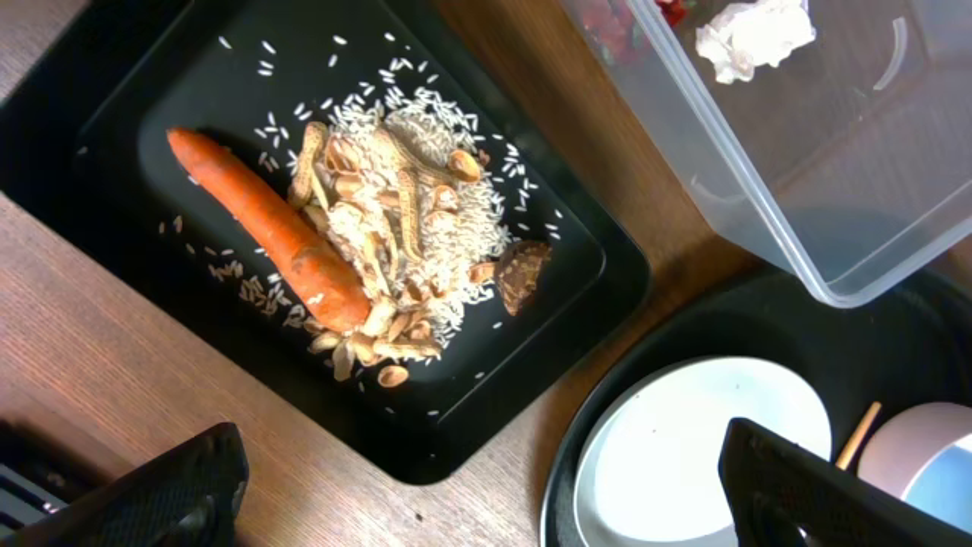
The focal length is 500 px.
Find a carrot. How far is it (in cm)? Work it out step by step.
Pixel: (319, 274)
Edges: (192, 131), (361, 324)
Span in pixels = √((361 - 192)² + (324 - 131)²) = 257 px
Actual span ≈ 12.5 cm
Distance from the camera = focal length · actual span / span in pixels = 500 · 12.5 / 257 = 24.3 cm
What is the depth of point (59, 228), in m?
0.224
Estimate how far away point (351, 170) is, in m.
0.253
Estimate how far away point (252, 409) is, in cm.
29.7
